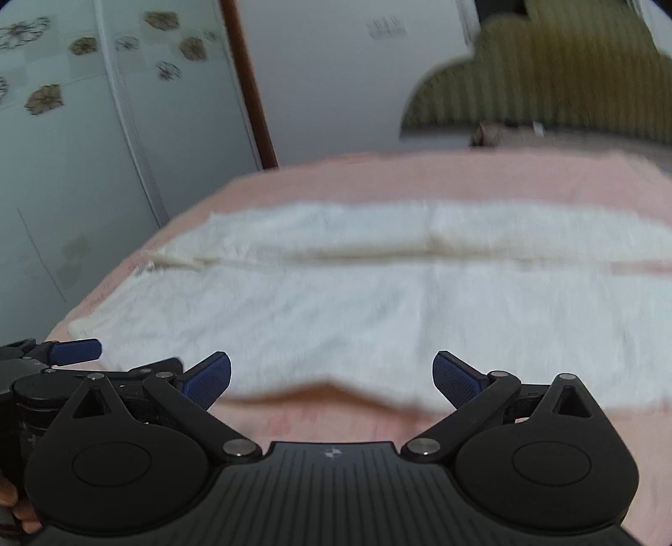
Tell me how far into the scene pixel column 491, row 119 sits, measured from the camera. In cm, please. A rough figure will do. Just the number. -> 124
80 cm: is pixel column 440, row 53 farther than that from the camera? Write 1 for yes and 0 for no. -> 1
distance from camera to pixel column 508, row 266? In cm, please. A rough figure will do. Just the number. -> 29
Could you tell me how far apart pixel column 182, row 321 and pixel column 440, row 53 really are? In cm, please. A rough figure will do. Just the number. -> 160
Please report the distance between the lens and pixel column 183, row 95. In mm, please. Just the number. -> 1062
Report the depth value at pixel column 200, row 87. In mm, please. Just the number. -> 1162
